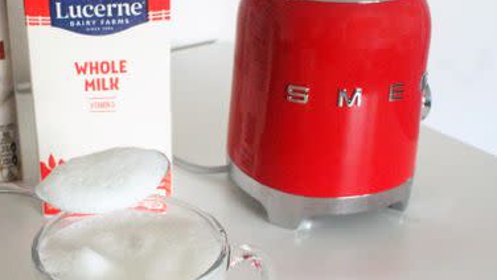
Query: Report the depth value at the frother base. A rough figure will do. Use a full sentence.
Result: Measured from the camera, the frother base is 81 centimetres away.
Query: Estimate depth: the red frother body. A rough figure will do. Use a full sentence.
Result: The camera is separated from the red frother body by 77 centimetres.
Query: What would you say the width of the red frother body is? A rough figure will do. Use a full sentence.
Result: Side to side, the width of the red frother body is about 14 centimetres.
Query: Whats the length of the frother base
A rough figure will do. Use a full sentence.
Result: The longest side of the frother base is approximately 13 centimetres.
